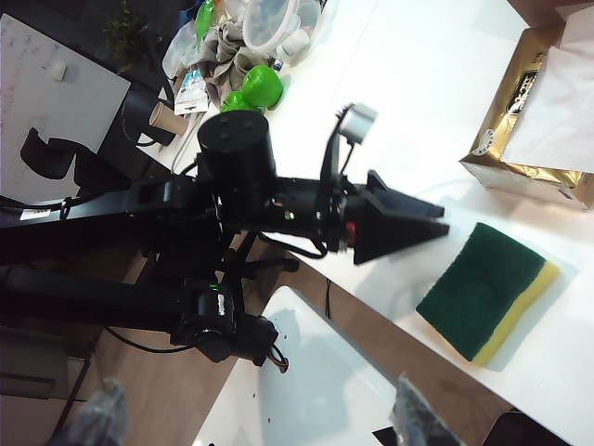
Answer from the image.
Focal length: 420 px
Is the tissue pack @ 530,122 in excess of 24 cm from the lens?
Yes.
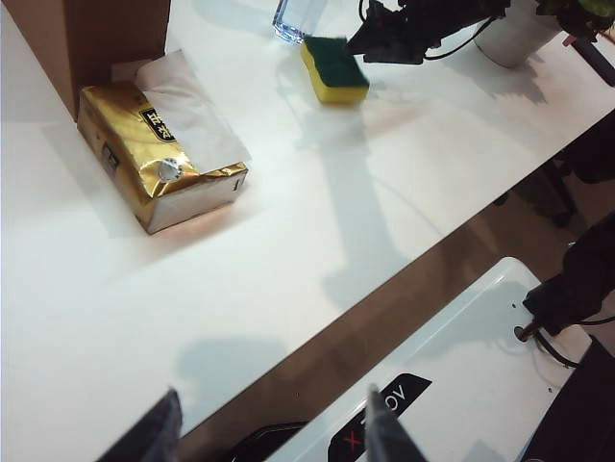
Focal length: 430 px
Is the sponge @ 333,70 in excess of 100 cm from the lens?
No.
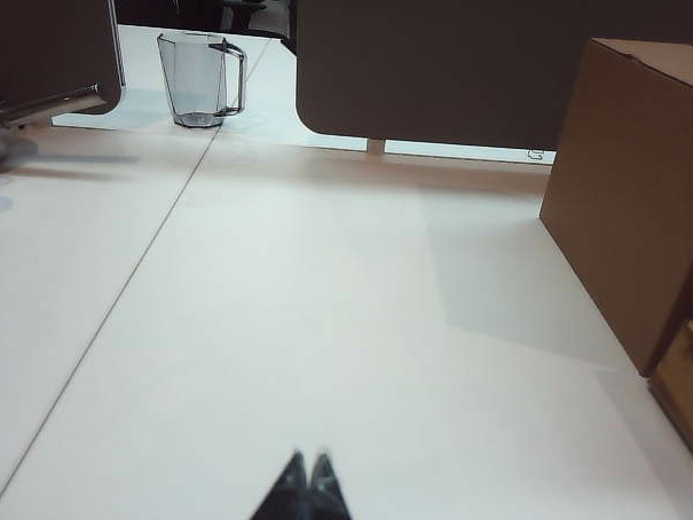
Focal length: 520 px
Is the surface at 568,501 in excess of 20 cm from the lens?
Yes.
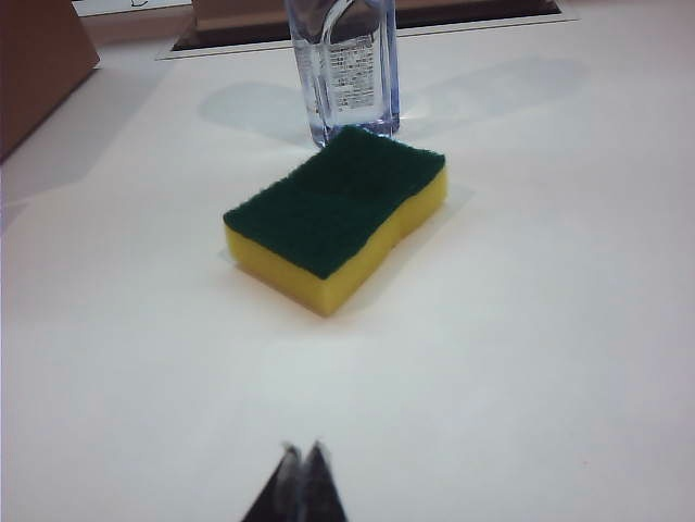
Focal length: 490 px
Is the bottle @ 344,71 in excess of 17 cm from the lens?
Yes.
